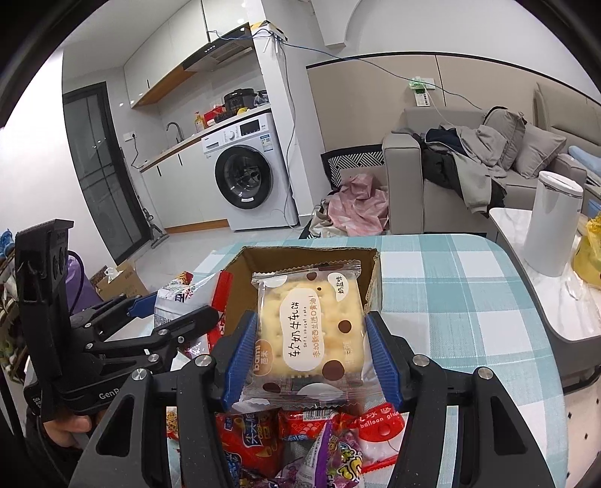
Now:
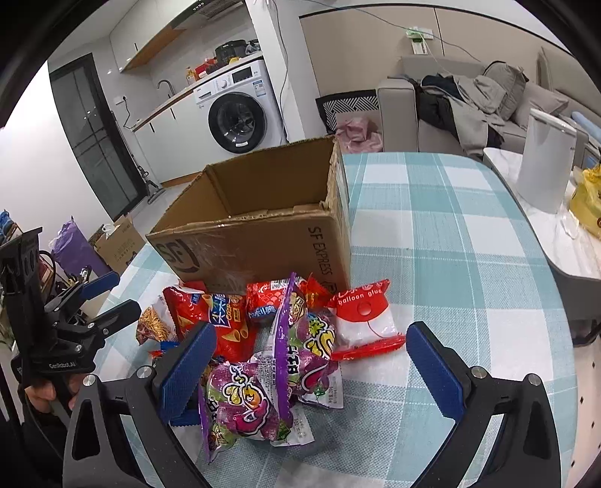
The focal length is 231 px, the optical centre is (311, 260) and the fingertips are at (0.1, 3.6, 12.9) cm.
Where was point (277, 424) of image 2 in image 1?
out of view
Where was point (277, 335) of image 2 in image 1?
[317, 470]
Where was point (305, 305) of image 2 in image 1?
[338, 440]
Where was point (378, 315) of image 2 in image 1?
[397, 434]
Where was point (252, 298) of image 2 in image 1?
[284, 425]
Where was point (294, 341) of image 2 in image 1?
[329, 469]
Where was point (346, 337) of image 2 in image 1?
[369, 455]
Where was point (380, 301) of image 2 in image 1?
[398, 423]
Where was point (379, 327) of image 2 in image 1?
[397, 444]
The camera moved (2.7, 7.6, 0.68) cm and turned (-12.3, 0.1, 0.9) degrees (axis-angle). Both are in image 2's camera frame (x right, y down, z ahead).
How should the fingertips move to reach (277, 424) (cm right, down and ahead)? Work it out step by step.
In image 1: out of view, so can't triangulate
Estimated depth ≈ 12.6 cm
Right of the camera ≈ -2.3 cm
Down from the camera ≈ 11.1 cm
Offset = (right, down, depth) − fingertips = (-2.3, 11.1, 12.6) − (0.1, 3.6, 12.9) = (-2.4, 7.5, -0.3) cm
Would closing now pinch that exact spot? no
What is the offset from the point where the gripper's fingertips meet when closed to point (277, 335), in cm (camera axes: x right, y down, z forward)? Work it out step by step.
In image 1: (317, 470)
Lens distortion: too large to triangulate
Estimated depth ≈ 13.5 cm
Right of the camera ≈ -2.0 cm
Down from the camera ≈ 4.6 cm
Offset = (right, down, depth) − fingertips = (-2.0, 4.6, 13.5) − (0.1, 3.6, 12.9) = (-2.1, 1.0, 0.6) cm
Would closing now pinch that exact spot? maybe
